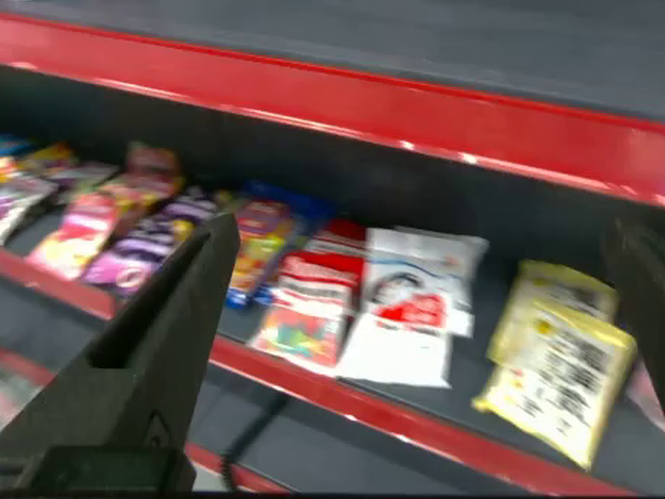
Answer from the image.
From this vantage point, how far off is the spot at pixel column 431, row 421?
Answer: 56.8 cm.
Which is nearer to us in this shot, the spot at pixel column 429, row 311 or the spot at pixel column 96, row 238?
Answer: The spot at pixel column 429, row 311.
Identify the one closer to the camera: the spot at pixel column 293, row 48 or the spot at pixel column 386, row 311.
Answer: The spot at pixel column 293, row 48.
